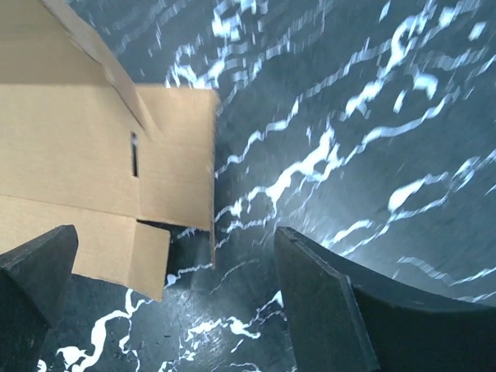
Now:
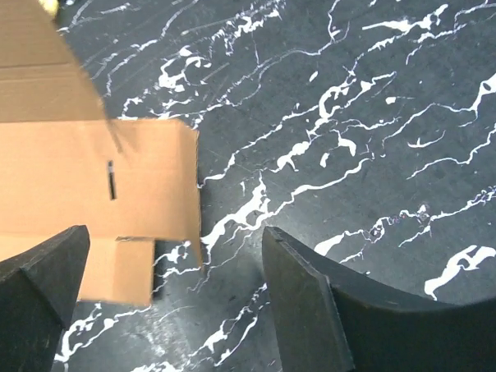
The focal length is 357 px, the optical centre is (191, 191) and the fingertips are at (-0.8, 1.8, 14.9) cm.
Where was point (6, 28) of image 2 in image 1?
out of view
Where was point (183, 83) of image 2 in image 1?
[239, 30]
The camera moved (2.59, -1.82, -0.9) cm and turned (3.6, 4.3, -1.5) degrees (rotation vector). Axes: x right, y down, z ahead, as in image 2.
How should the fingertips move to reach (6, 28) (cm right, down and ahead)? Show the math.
In image 1: out of view, so can't triangulate
Depth by eye: about 18.3 cm
Right of the camera: about -9.6 cm
Down from the camera: about -8.5 cm
From the fingertips = (right, down, depth) - fingertips = (-9.6, -8.5, 18.3) - (-0.8, 1.8, 14.9) = (-8.8, -10.3, 3.4) cm
If I closed now, would that point be between the fingertips? no
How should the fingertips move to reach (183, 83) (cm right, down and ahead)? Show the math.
In image 1: (239, 30)
Lens distortion: small
Corrected for the turn = (239, 30) rotated by (-3.6, -4.3, 1.5) degrees = (215, 58)
Disparity in x = 215 - 183 = 32 px
Pixels from centre = 215 - 191 = 24 px
Depth = (focal length * move right - pixels from centre * move ahead) / disparity = (357 * 2.59 - 24 * (-0.9)) / 32 = (924.63 - (-21.6)) / 32 = 946.23 / 32 = 29.6 cm
Right of the camera = (x - centre x) * depth / focal length = (183 - 191) * 29.6 / 357 = -0.7 cm
Down from the camera = (y - centre y) * depth / focal length = (83 - 191) * 29.6 / 357 = -9.0 cm
From the fingertips = (right, down, depth) - fingertips = (-0.7, -9.0, 29.6) - (-0.8, 1.8, 14.9) = (0.1, -10.8, 14.7) cm
If I closed now, would that point be between the fingertips? no
